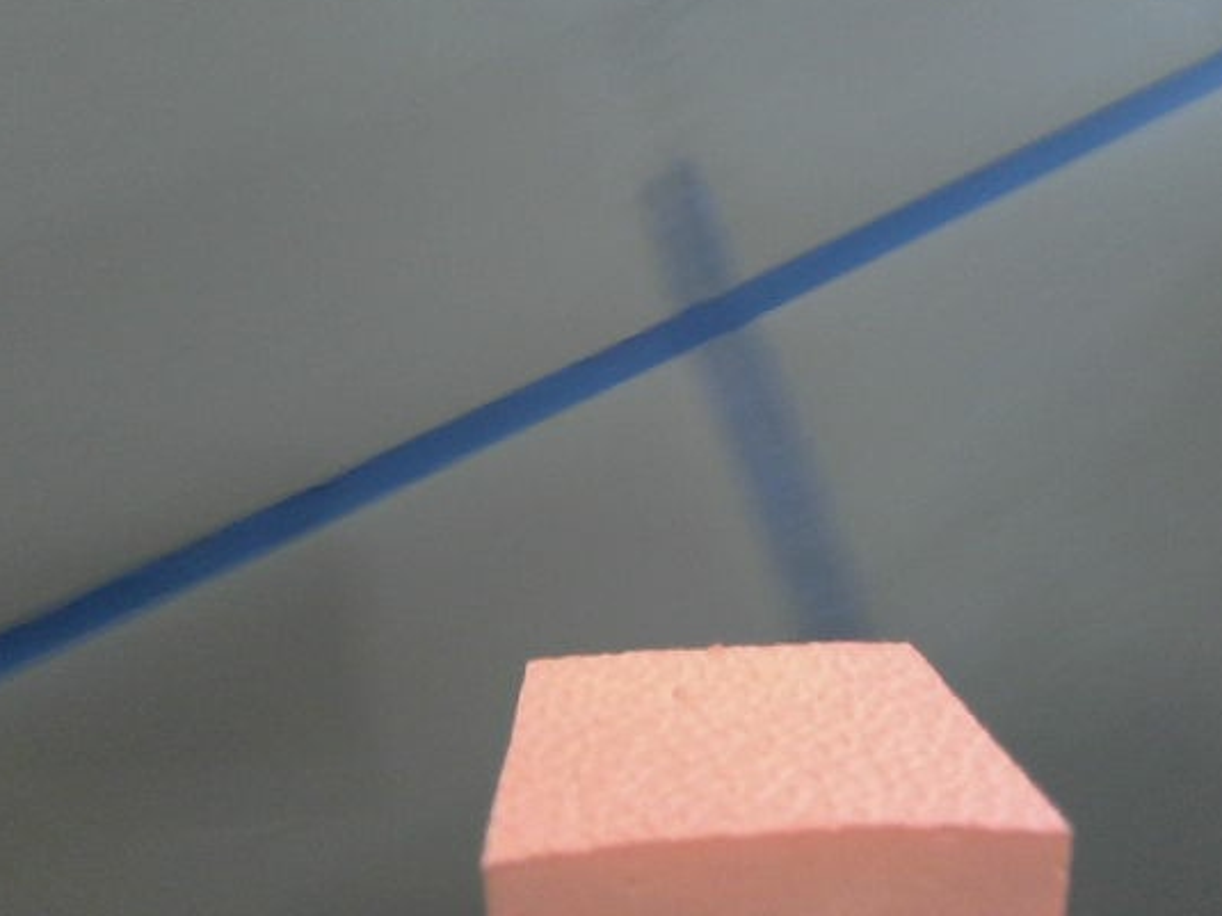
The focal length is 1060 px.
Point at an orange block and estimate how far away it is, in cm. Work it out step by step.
Pixel: (729, 780)
Edges: (501, 778), (1028, 778)
Size in pixels = 1028 - 501 = 527 px
Real size ≈ 6.4 cm
Depth = focal length · real size / size in pixels = 1060 · 6.4 / 527 = 12.9 cm
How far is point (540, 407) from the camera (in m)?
0.293
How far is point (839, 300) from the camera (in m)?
0.300
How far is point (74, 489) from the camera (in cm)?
25.8
